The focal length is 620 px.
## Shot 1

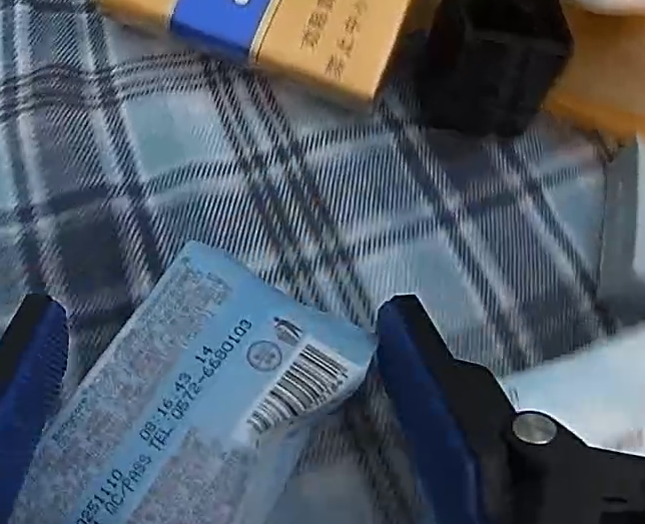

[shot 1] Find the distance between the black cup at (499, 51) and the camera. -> Approximately 13.9 cm.
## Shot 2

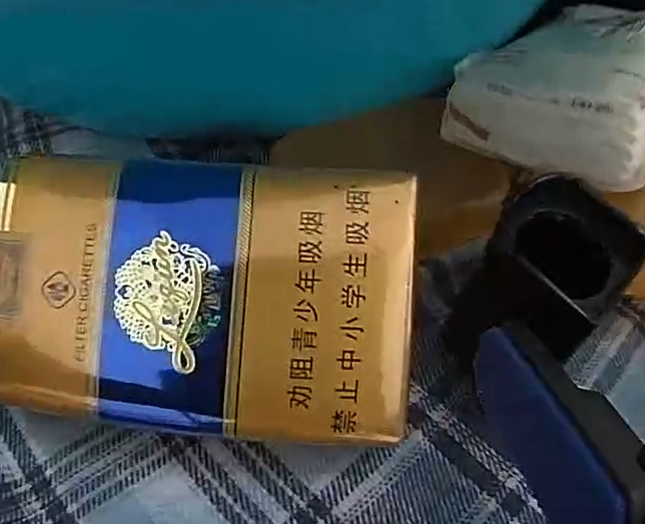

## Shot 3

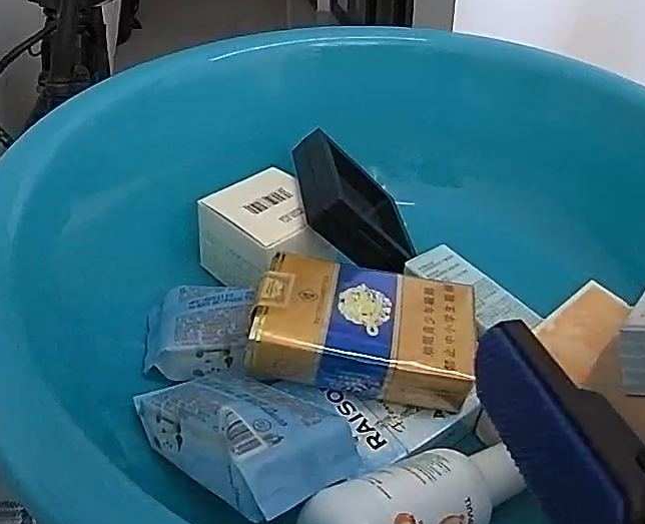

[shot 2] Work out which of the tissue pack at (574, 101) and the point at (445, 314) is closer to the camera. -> The tissue pack at (574, 101).
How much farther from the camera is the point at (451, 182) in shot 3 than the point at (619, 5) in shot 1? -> 21.4 cm.
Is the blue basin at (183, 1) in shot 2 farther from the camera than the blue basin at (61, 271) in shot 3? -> No.
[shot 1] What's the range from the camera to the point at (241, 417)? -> Approximately 10.5 cm.
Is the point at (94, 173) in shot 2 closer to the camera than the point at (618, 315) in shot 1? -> Yes.
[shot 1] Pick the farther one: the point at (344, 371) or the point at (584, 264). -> The point at (584, 264).
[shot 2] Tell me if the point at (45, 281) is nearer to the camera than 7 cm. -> No.
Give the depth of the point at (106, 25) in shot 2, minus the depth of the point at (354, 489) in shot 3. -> -8.4 cm.
